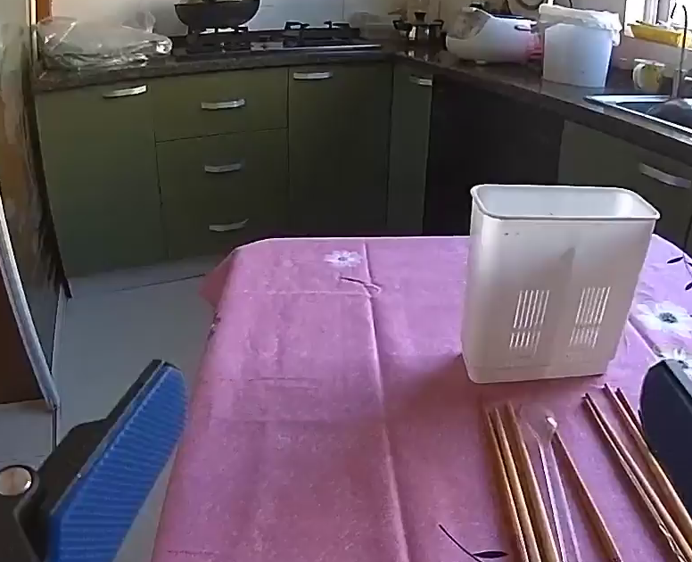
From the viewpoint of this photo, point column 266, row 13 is 7 ft away.
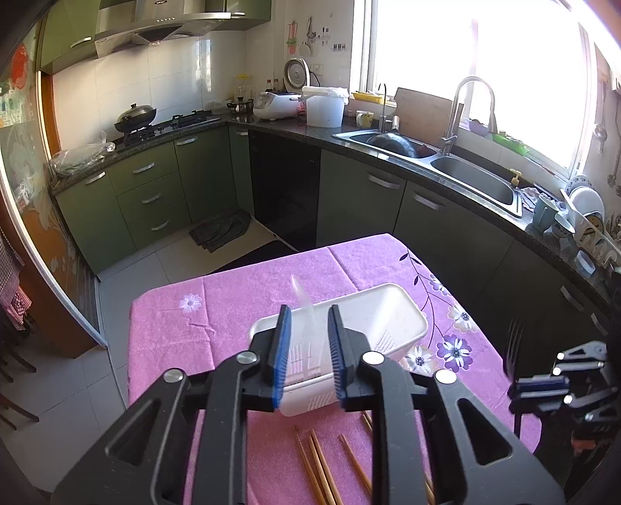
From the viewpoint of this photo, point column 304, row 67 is 4 ft away.
